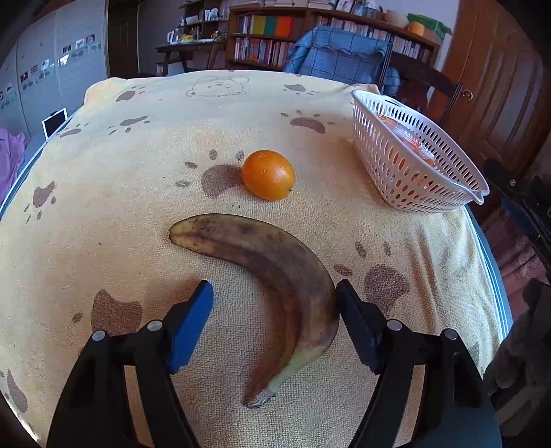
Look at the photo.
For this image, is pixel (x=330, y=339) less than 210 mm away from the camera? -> yes
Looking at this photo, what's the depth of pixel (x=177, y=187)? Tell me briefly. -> Close to 165 mm.
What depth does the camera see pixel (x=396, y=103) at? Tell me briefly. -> Depth: 219 mm.
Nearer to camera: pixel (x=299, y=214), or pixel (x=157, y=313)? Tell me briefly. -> Pixel (x=157, y=313), it seems.
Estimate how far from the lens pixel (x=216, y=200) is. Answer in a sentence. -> It's about 163 mm away.
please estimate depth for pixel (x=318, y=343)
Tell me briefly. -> Around 95 mm.
